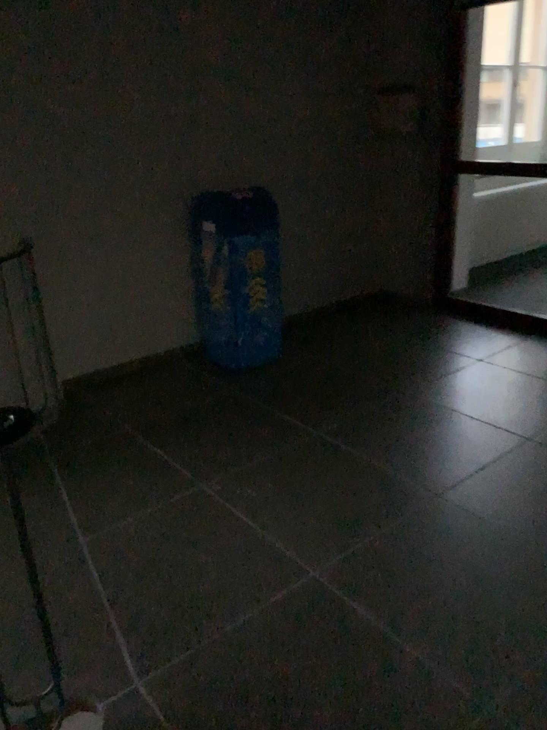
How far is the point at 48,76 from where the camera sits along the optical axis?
10.4 ft

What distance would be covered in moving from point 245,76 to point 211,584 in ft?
10.3

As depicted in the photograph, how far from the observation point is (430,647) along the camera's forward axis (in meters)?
1.78

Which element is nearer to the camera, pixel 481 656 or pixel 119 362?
pixel 481 656

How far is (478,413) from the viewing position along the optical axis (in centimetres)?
312

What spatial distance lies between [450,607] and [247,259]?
228 cm

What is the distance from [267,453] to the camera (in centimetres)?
287

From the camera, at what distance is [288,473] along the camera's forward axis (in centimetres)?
270

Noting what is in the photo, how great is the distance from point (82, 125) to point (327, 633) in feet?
9.36

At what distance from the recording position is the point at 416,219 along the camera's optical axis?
4672 mm

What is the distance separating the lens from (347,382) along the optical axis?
3.56 metres

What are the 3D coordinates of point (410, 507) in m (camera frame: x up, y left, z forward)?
(-0.60, -0.55, 2.42)

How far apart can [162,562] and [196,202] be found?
2111 millimetres

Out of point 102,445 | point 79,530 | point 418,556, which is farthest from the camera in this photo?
point 102,445

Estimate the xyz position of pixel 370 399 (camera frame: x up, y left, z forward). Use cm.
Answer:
(-23, -53, 333)

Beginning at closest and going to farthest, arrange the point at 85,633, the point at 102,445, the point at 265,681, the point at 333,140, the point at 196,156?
the point at 265,681 → the point at 85,633 → the point at 102,445 → the point at 196,156 → the point at 333,140

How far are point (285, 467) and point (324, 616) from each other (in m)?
0.90

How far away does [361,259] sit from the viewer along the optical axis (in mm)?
4945

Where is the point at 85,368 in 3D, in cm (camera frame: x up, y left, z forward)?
(-7, 115, 377)

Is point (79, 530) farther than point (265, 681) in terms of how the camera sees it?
Yes

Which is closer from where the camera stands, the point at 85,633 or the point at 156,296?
the point at 85,633

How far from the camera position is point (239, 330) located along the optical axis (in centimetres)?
373

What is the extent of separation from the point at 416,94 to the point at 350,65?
52 cm
